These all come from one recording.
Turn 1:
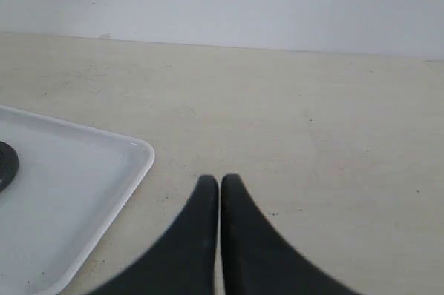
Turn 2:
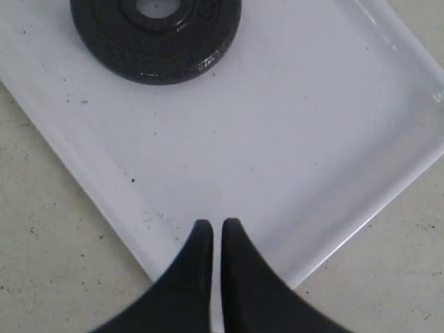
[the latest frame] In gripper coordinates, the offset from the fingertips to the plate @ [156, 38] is 3 cm left, 6 cm up and 9 cm forward.
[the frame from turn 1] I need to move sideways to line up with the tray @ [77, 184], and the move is 14 cm left.
